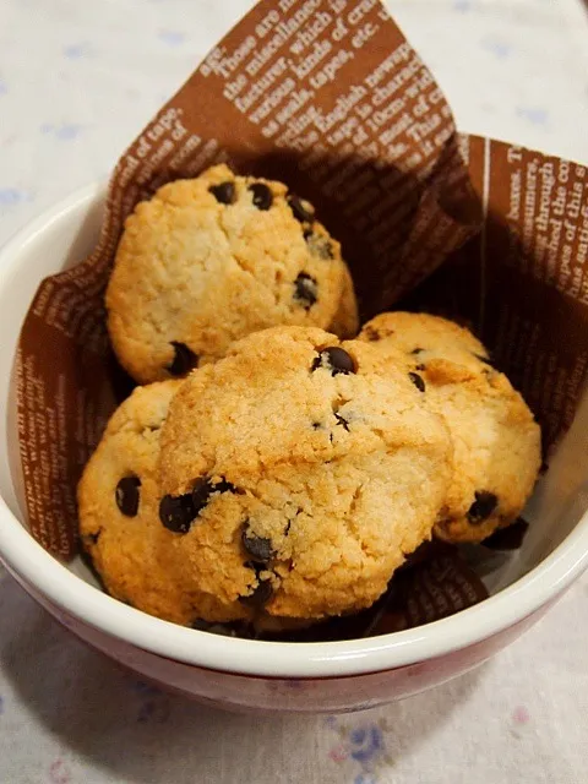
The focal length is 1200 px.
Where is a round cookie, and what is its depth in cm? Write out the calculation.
Location: (299, 474)
Opposite edges: (201, 616), (399, 359)
Size in the image = √((399 − 201)² + (616 − 359)²) = 324 px
Real size ≈ 5.5 cm
Depth = focal length × real size ÷ size in the image = 1200 × 5.5 ÷ 324 = 20.4 cm
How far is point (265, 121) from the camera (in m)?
0.256
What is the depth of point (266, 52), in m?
0.252
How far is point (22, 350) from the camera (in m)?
0.234
